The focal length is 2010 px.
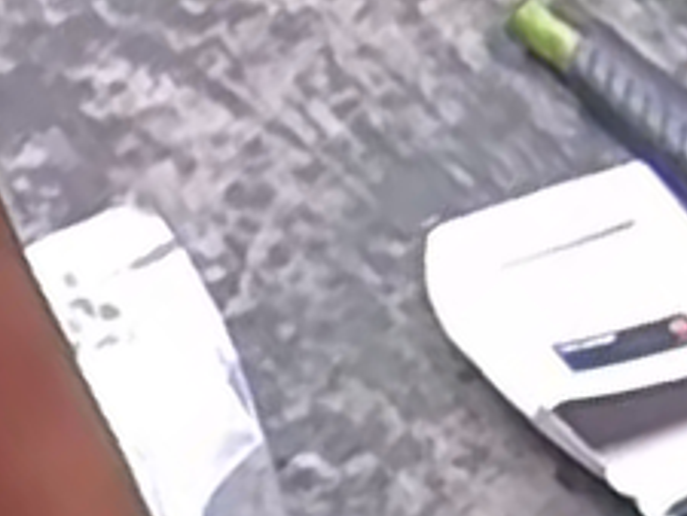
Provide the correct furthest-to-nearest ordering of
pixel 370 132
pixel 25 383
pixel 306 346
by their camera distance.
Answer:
pixel 370 132 → pixel 306 346 → pixel 25 383

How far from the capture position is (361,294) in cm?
68.4

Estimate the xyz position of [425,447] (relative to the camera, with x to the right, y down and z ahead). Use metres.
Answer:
(0.026, 0.060, 0.641)

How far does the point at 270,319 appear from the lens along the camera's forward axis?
0.68 meters

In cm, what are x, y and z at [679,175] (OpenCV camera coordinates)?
(11.7, -2.9, 70.9)

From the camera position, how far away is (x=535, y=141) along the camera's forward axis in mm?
751

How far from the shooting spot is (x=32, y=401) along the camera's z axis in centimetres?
37.9

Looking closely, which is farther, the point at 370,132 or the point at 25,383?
the point at 370,132

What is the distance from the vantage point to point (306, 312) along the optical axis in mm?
677

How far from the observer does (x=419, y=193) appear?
28.32 inches

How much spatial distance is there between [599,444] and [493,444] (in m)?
0.05

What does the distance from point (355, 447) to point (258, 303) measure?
0.07 metres

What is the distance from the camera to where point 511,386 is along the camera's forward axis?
62.9 centimetres

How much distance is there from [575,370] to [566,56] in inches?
6.65

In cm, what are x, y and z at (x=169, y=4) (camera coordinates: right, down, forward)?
(-6.8, -10.0, 78.4)

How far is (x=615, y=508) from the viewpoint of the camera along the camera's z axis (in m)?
0.63

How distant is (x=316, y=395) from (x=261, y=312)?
0.136 feet

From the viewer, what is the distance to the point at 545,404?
61.9 cm

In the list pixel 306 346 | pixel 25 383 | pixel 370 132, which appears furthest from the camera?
pixel 370 132

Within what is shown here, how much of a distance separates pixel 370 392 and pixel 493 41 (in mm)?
193

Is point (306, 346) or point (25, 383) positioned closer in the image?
point (25, 383)

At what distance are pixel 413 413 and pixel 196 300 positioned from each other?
79mm
